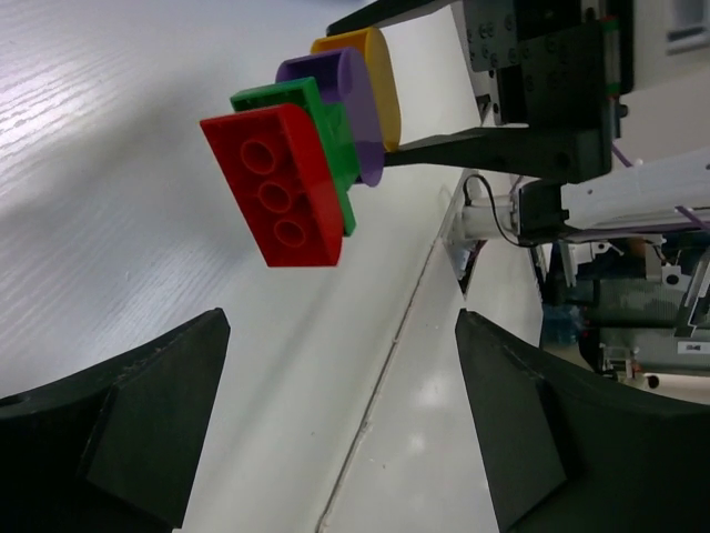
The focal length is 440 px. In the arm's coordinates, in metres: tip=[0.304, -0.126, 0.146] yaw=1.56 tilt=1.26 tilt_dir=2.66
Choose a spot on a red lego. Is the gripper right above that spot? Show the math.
Red lego: pixel (267, 149)
Where the gripper would land: (124, 325)
Offset right in the image ≈ -0.025 m, after correcting for the viewing angle (in raw pixels, the point is right of the landing spot)
Offset up in the image ≈ 0.056 m
Image right, in the arm's axes = (cos(yaw), sin(yaw)) = (cos(1.56), sin(1.56)) = (0.011, 1.000)
Image up, in the arm's axes = (-sin(yaw), cos(yaw)) = (-1.000, 0.011)
Move = offset right × image right + offset up × image up = -0.025 × (0.011, 1.000) + 0.056 × (-1.000, 0.011) = (-0.056, -0.024) m
New position = tip + move = (0.304, -0.126) + (-0.056, -0.024) = (0.248, -0.150) m
Length of the move = √((-0.056)² + (-0.024)²) = 0.061 m
Lined up (within 0.02 m)? 0.061 ≥ 0.02, so no
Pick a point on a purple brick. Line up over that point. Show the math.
Purple brick: pixel (338, 71)
Where the gripper would land: (124, 325)
Offset right in the image ≈ 0.009 m
Offset up in the image ≈ 0.099 m
Image right, in the arm's axes = (cos(yaw), sin(yaw)) = (cos(1.56), sin(1.56)) = (0.011, 1.000)
Image up, in the arm's axes = (-sin(yaw), cos(yaw)) = (-1.000, 0.011)
Move = offset right × image right + offset up × image up = 0.009 × (0.011, 1.000) + 0.099 × (-1.000, 0.011) = (-0.099, 0.010) m
New position = tip + move = (0.304, -0.126) + (-0.099, 0.010) = (0.205, -0.116) m
Length of the move = √((-0.099)² + 0.010²) = 0.100 m
Already lined up (within 0.02 m)? 0.100 ≥ 0.02, so no
